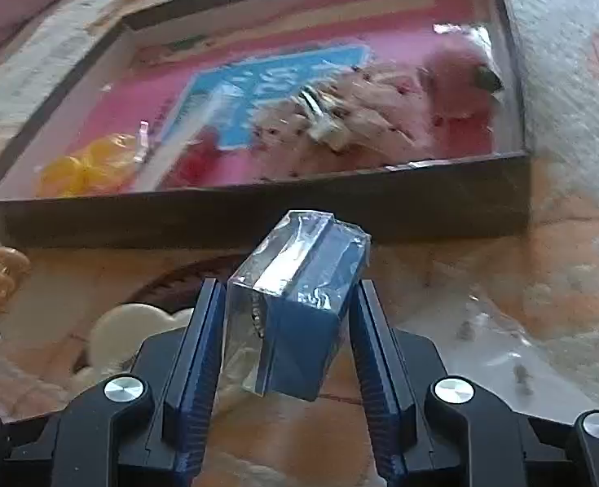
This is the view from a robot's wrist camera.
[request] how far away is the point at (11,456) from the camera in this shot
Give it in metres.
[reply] 0.067 m
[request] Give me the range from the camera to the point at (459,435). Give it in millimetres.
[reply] 73 mm
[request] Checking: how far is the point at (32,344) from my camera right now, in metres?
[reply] 0.212 m
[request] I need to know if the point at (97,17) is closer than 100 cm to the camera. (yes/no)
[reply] yes
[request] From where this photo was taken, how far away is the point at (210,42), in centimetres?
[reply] 36.3 cm
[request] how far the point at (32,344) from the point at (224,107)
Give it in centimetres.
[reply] 17.1 cm
